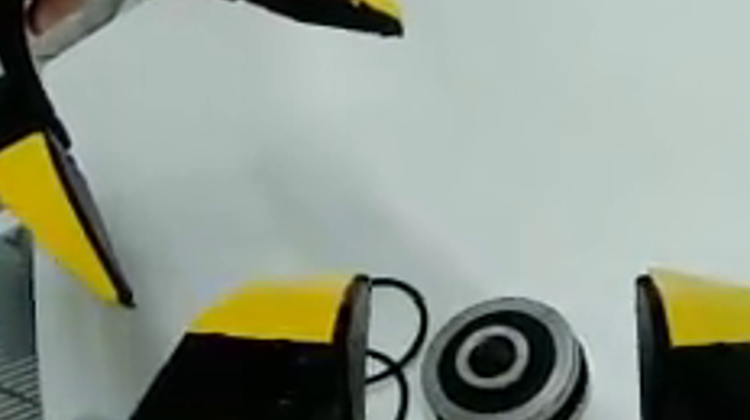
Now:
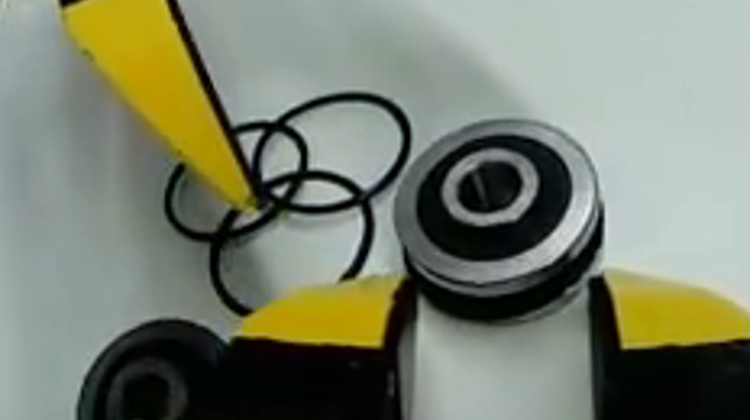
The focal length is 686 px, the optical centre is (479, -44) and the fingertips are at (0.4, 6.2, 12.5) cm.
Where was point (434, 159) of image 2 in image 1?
[448, 336]
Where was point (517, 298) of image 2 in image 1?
out of view
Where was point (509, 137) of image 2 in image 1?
[505, 313]
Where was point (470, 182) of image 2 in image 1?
[477, 354]
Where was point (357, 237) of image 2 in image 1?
[396, 399]
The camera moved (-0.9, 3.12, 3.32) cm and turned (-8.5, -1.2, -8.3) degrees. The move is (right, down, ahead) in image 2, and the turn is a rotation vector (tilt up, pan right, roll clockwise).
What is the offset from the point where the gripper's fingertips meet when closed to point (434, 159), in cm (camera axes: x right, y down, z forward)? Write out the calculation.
In image 1: (448, 336)
Lens distortion: too large to triangulate
Depth by eye ≈ 14.0 cm
Right of the camera ≈ -0.9 cm
Down from the camera ≈ 4.3 cm
From the fingertips = (right, down, depth) − fingertips = (-0.9, 4.3, 14.0) − (0.4, 6.2, 12.5) = (-1.3, -1.9, 1.5) cm
Would the fingertips close on that exact spot? no
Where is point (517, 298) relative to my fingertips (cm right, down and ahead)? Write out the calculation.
In image 1: out of view, so can't triangulate
Depth by eye ≈ 11.8 cm
Right of the camera ≈ 0.7 cm
Down from the camera ≈ 6.5 cm
From the fingertips = (right, down, depth) − fingertips = (0.7, 6.5, 11.8) − (0.4, 6.2, 12.5) = (0.3, 0.3, -0.7) cm
Would the fingertips close on that exact spot? yes
